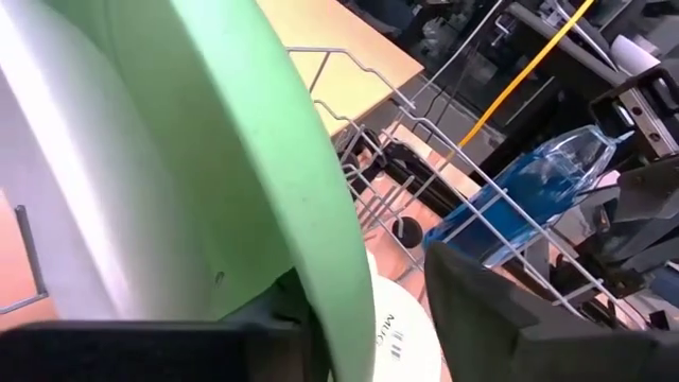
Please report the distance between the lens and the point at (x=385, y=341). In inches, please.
8.1
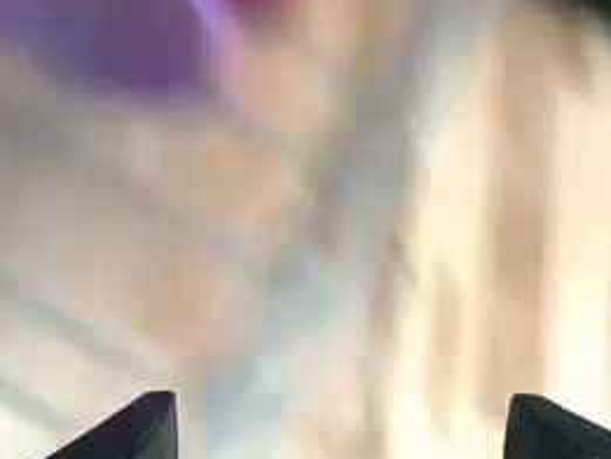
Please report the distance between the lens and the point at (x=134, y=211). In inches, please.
13.0
